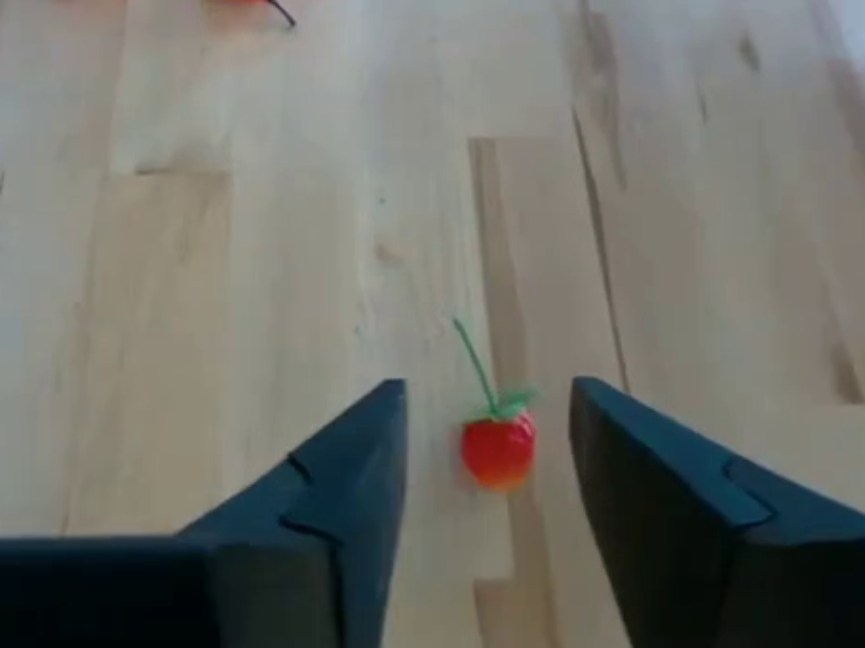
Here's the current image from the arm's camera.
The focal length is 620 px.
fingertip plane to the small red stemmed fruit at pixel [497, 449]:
0.063 m
